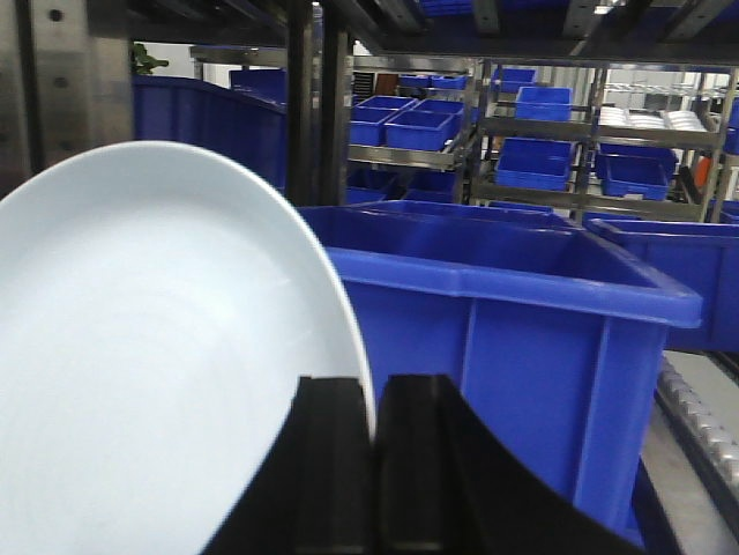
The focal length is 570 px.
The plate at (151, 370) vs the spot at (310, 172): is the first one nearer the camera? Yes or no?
yes

